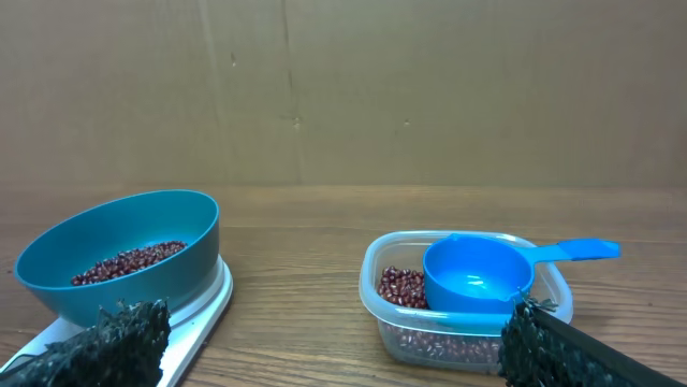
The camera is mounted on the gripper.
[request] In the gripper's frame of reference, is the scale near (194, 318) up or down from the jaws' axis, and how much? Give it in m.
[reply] Down 0.172 metres
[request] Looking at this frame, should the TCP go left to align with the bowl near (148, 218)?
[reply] Yes
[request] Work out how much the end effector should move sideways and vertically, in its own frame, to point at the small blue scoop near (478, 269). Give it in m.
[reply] Right 0.129 metres / down 0.132 metres
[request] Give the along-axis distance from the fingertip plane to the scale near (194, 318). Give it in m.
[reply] 0.174 metres
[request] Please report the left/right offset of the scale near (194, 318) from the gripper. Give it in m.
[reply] Left 0.138 metres
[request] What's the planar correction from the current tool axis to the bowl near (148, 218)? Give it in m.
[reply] Left 0.224 metres / down 0.124 metres
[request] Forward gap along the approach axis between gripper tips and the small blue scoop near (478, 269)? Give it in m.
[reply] 0.198 metres
